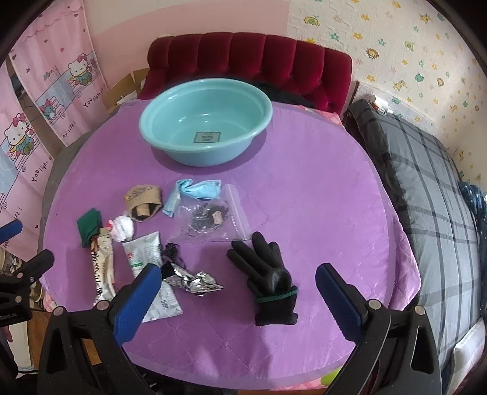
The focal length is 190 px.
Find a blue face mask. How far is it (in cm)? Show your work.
Pixel: (208, 190)
Endpoints: (165, 203), (220, 179)
Apparent size = √((220 − 165)² + (203 − 179)²) = 60 px
Actual size ≈ 10.6 cm
Distance = focal length × actual size / apparent size = 190 × 10.6 / 60 = 33.6 cm
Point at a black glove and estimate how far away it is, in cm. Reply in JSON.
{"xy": [269, 281], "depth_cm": 23.7}
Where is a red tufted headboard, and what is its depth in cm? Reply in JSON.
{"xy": [313, 71], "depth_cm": 77.4}
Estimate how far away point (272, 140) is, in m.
0.407
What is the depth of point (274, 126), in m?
0.431
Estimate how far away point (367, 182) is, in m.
0.352
